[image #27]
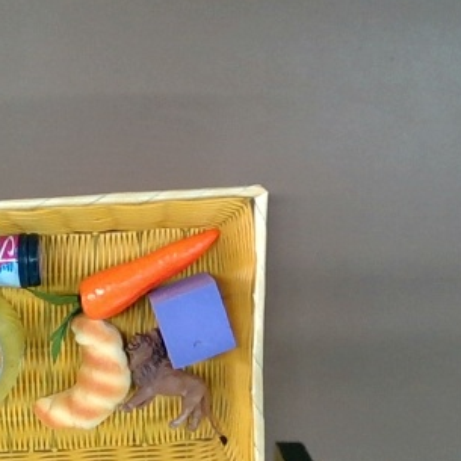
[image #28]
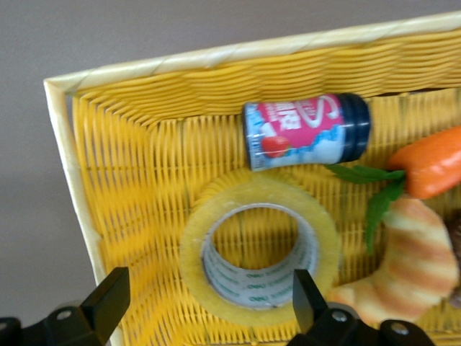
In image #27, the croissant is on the left.
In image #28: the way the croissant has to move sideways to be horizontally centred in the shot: left.
